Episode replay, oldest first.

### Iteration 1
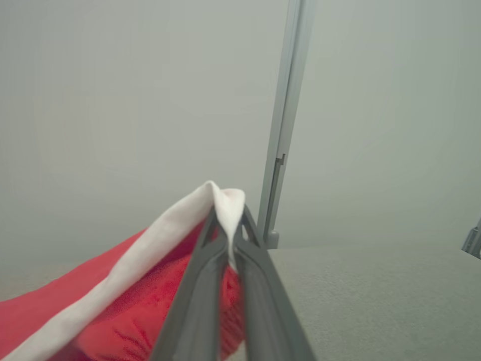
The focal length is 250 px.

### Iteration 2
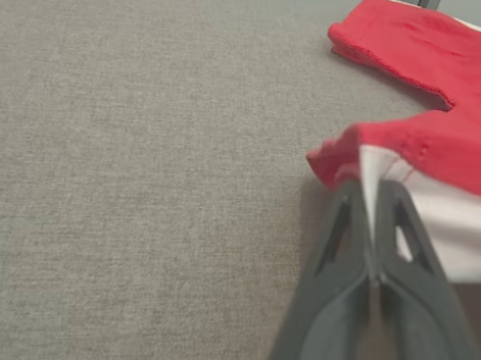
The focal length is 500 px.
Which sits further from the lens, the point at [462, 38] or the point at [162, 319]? The point at [462, 38]
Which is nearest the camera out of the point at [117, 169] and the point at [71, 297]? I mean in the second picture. The point at [71, 297]
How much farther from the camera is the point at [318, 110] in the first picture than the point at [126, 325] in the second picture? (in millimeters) 538 mm
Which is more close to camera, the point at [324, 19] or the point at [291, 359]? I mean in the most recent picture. The point at [291, 359]
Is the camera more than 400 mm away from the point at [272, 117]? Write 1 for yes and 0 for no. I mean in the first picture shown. 1
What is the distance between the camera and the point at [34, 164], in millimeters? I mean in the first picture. 556 mm
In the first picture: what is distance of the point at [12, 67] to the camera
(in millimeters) 486 mm
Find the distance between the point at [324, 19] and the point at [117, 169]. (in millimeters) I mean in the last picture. 232 mm
